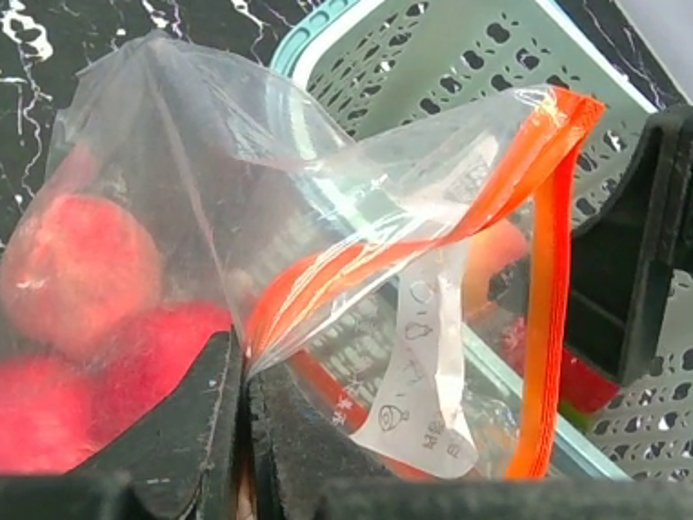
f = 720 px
- I'm checking: the spot at pixel x=15, y=80 further than 30 cm from the camera? Return a boolean.
- true
- Tell me how far into the scene the spot at pixel x=666, y=162 sits, measured from the camera.
- 24.3 cm
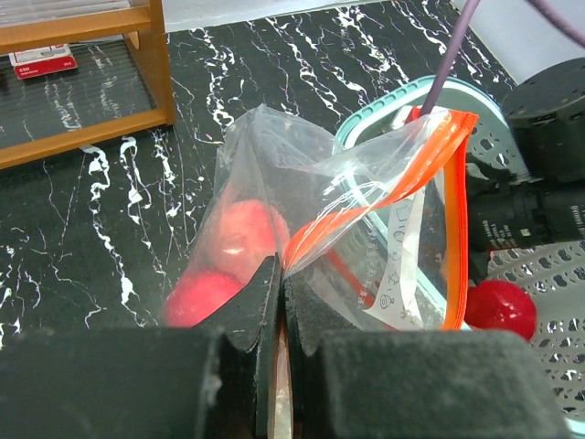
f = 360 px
- I'm checking: the spot at pixel x=483, y=139 further than 65 cm from the camera? Return a boolean.
- false
- Tell me how far into the scene the spot at pixel x=117, y=189 sits, measured from the camera.
- 41.5 cm
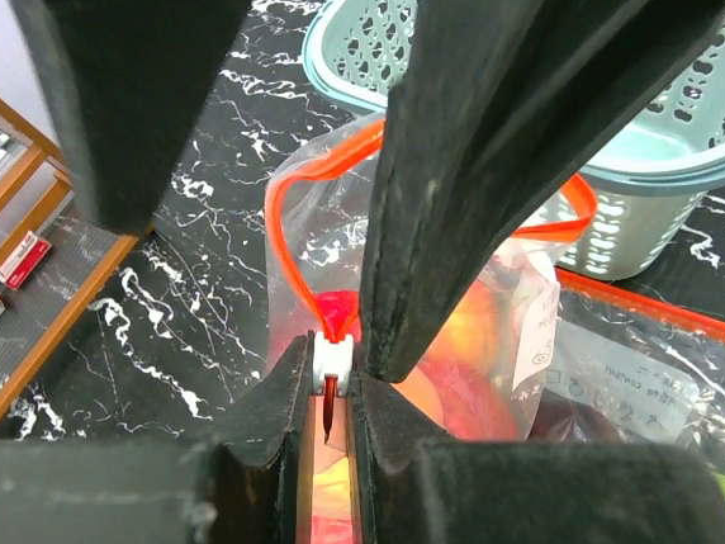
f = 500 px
- I'm checking: the spot at pixel x=274, y=476 further than 10 cm from the camera? Return a boolean.
- false
- Tell me how far into the scene the spot at pixel x=569, y=285 sits, measured from the camera.
- 36.5 cm
